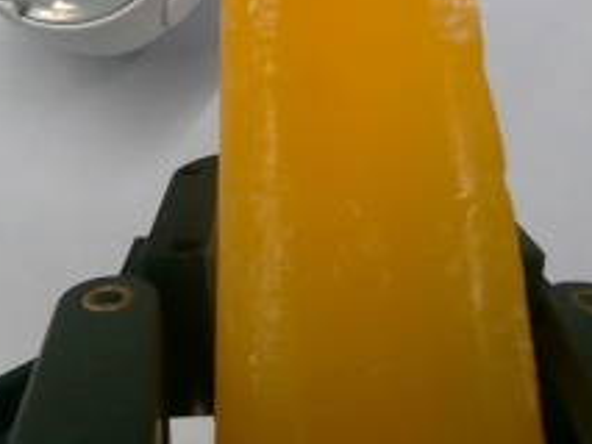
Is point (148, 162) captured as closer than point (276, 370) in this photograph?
No

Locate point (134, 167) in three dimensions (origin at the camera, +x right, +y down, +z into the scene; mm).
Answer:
(-62, -21, 230)

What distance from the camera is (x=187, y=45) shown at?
23.9 centimetres

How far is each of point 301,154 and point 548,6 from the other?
0.207 m

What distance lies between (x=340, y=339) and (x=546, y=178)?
0.186 metres

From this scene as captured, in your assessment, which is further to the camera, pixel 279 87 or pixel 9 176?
pixel 9 176

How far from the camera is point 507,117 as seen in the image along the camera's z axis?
0.767 ft

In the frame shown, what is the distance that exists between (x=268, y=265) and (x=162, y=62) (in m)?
0.186

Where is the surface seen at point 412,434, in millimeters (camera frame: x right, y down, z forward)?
(13, 23, 67)

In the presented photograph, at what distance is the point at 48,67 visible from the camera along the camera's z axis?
237mm

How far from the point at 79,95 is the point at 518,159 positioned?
0.172 meters

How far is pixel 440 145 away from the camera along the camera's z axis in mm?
78

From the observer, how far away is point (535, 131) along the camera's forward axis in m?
0.233

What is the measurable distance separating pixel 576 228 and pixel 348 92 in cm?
17.7

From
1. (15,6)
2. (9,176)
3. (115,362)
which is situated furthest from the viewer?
(9,176)

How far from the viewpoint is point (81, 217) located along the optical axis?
0.742ft

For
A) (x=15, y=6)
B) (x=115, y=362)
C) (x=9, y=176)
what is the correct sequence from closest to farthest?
1. (x=115, y=362)
2. (x=15, y=6)
3. (x=9, y=176)

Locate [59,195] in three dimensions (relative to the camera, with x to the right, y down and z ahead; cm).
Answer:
(-9.0, -1.0, 22.8)

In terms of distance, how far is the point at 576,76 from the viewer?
237 millimetres

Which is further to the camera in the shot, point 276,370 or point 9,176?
point 9,176

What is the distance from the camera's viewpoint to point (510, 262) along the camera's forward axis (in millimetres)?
74

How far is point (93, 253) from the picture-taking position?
224mm

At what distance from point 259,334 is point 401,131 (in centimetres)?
3.2
